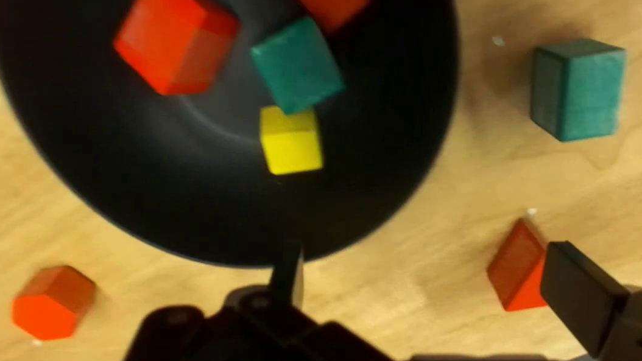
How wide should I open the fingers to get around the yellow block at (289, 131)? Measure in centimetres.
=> Approx. 2.7 cm
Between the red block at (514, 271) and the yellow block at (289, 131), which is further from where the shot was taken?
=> The red block
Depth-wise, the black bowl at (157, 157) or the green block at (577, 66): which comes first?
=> The green block
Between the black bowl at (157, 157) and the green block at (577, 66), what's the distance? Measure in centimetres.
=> Approx. 20.9 cm
